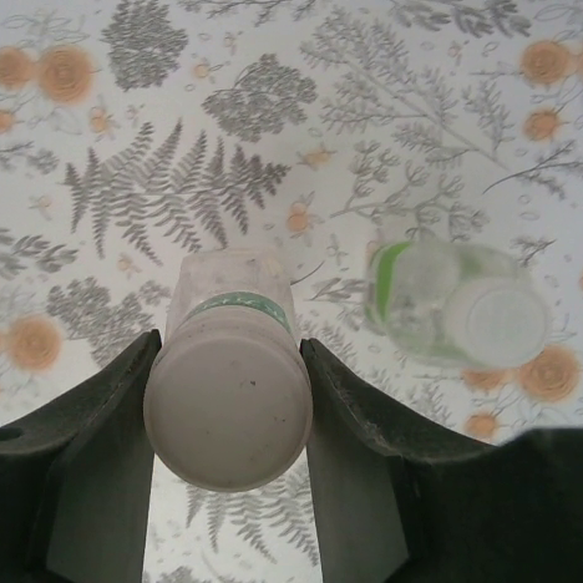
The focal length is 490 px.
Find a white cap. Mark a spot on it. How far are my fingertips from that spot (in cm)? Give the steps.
Where the fingertips would meet: pixel (232, 345), depth ≈ 14.9 cm
White cap: pixel (497, 318), depth ≈ 17.2 cm
Ahead = object depth − fingertip depth = 17.2 − 14.9 = 2.3 cm
Right of the fingertips ≈ 9.4 cm
Down from the fingertips ≈ -0.6 cm
Distance = √(ahead² + right² + down²) = √(2.3² + 9.4² + (-0.6)²) = 9.7 cm
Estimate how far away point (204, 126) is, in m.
0.336
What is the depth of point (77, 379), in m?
0.359
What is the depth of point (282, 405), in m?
0.118
